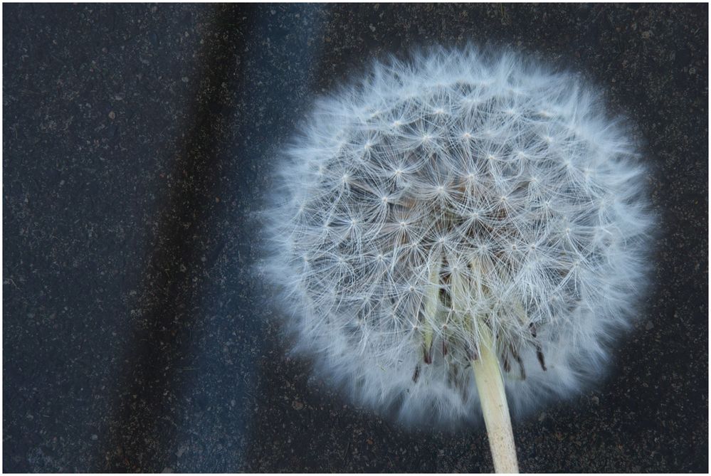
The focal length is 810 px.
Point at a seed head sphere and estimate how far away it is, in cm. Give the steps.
Location: (460, 232)
Opposite edges: (283, 300), (642, 166)
Apparent size = √((642 - 283)² + (300 - 166)²) = 383 px
Physical size ≈ 4.3 cm
Distance from the camera = focal length · physical size / apparent size = 810 · 4.3 / 383 = 9.1 cm
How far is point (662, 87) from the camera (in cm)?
10.8
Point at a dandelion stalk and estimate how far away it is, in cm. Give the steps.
Location: (494, 404)
Opposite edges: (480, 323), (509, 472)
Apparent size = √((509 - 480)² + (472 - 323)²) = 152 px
Physical size ≈ 1.7 cm
Distance from the camera = focal length · physical size / apparent size = 810 · 1.7 / 152 = 9.1 cm
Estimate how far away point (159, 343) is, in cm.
11.0
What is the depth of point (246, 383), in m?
0.110
